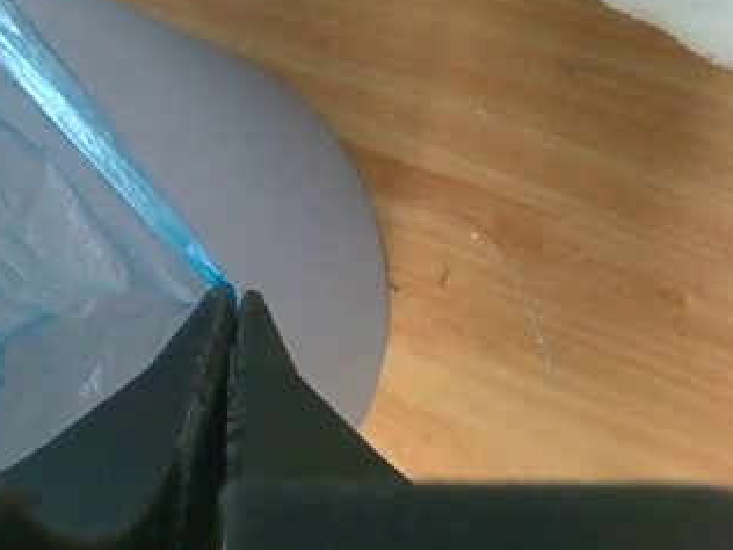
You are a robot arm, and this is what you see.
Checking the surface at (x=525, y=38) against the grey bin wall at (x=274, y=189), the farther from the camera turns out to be the surface at (x=525, y=38).
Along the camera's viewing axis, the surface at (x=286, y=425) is 93 millimeters out.
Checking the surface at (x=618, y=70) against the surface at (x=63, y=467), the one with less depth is the surface at (x=63, y=467).
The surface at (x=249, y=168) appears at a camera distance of 272 millimeters.
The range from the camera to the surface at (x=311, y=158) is 318 millimeters.
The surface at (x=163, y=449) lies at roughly 87 millimeters from the camera.
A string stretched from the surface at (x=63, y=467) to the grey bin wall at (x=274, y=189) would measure 204 millimeters.
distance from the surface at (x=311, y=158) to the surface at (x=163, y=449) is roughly 236 millimeters
